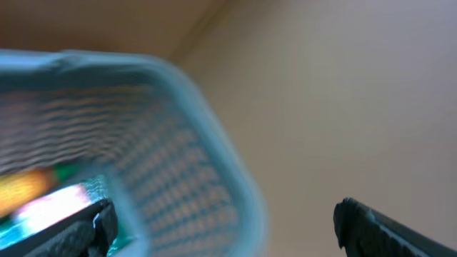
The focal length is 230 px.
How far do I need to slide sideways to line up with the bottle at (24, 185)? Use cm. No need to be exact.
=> 28 cm left.
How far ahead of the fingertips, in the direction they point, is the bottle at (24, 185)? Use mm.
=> Roughly 179 mm ahead of the tips.
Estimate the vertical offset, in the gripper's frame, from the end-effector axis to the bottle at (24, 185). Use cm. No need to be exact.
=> Move 14 cm down.
